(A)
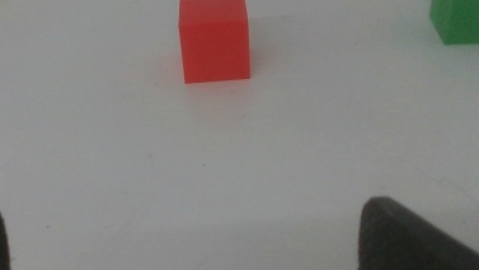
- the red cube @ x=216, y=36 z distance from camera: 42.7 cm
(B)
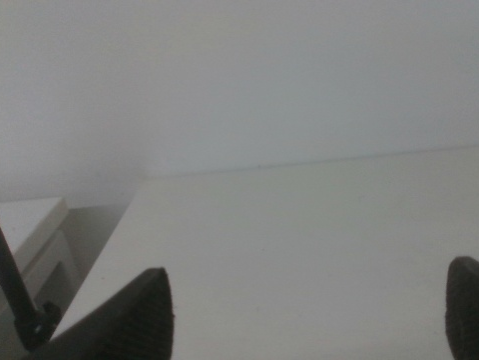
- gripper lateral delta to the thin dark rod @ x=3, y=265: 28.3 cm to the left
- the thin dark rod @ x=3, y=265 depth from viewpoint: 43.0 cm
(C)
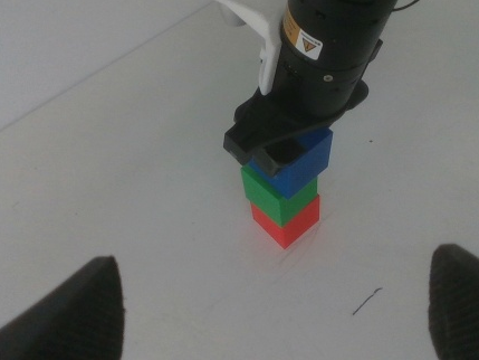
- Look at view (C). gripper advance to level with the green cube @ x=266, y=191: 30.4 cm
